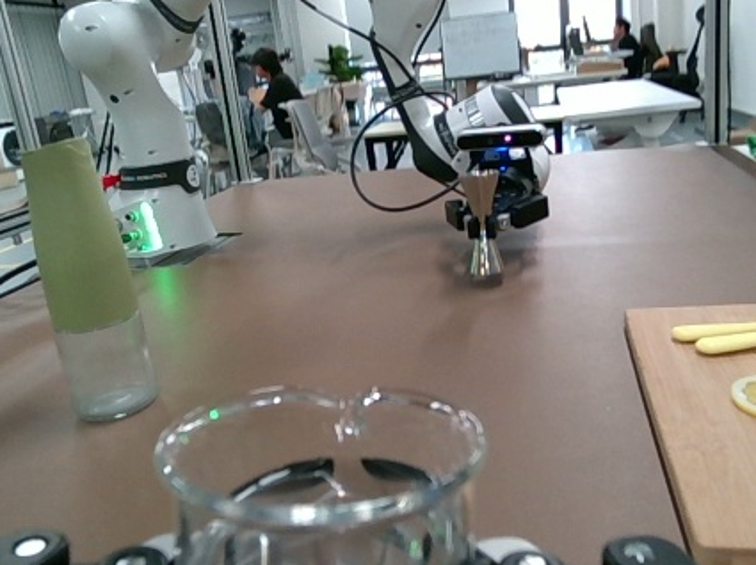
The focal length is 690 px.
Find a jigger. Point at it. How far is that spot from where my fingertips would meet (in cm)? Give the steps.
Where the fingertips would meet: pixel (354, 503), depth ≈ 16.4 cm
Jigger: pixel (479, 183), depth ≈ 77.2 cm
Forward = object depth - fingertip depth = 77.2 - 16.4 = 60.8 cm
Right of the fingertips ≈ 10.0 cm
Down from the fingertips ≈ -13.8 cm
Straight-line distance = sqrt(forward^2 + right^2 + down^2) = sqrt(60.8^2 + 10.0^2 + (-13.8)^2) = 63.1 cm
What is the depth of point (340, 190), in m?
1.530
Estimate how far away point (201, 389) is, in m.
0.619
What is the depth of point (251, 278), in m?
0.951
